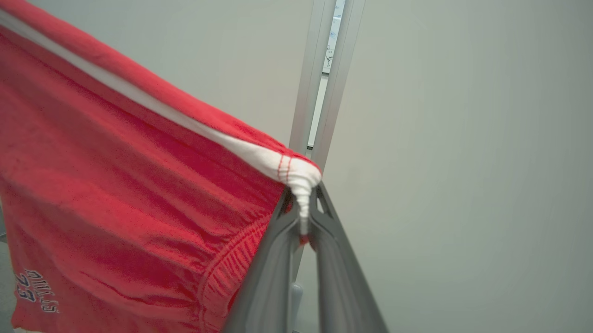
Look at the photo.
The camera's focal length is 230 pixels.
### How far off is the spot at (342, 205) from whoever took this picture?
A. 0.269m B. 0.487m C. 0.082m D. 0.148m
B.

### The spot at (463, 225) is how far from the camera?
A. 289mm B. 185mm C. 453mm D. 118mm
C.

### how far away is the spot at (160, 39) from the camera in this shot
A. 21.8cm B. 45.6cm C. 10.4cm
B.

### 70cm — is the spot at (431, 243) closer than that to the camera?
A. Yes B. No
A.

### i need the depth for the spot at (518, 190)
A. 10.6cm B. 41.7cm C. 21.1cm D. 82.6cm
B.

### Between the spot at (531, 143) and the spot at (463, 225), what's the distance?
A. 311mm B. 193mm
B.

